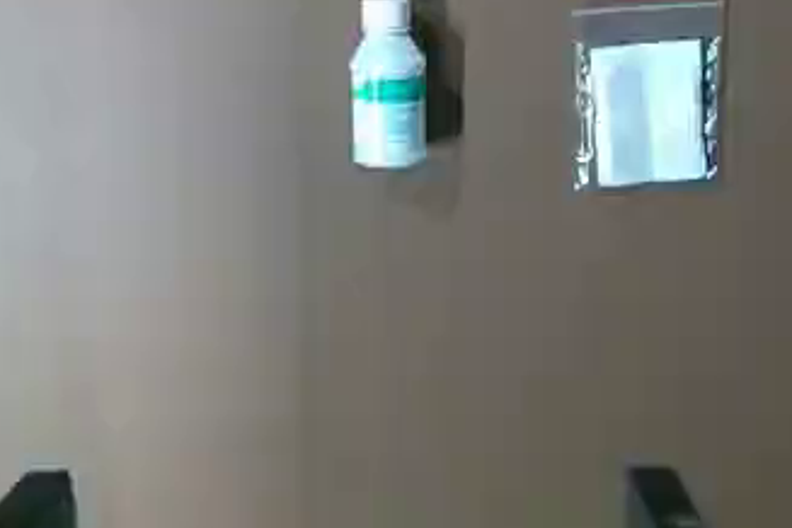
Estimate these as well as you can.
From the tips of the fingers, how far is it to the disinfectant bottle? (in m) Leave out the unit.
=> 0.407
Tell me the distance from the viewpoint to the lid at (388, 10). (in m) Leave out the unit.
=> 0.553
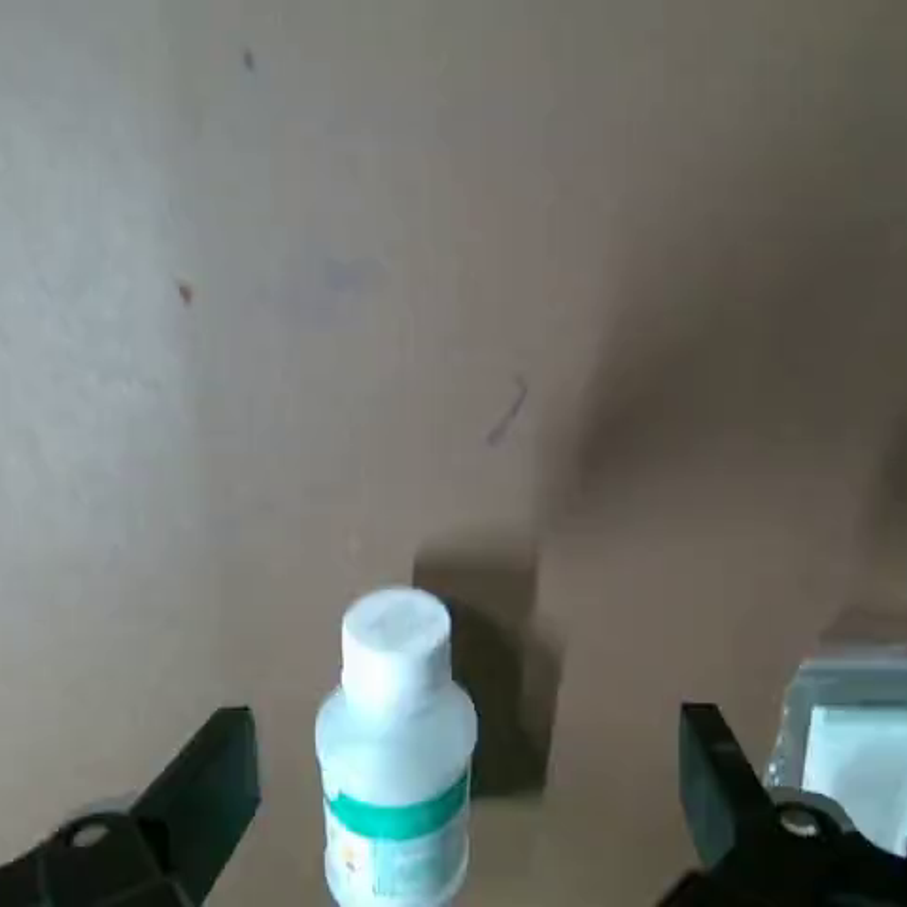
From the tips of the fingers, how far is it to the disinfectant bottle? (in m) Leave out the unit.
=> 0.050
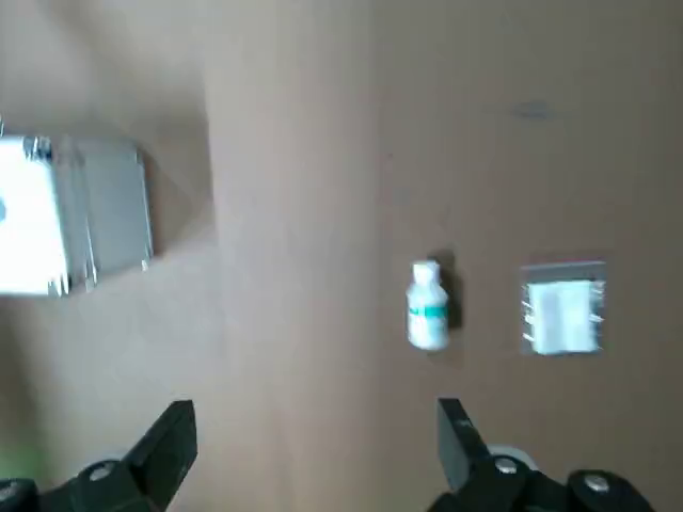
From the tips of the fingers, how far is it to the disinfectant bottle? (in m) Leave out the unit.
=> 0.346
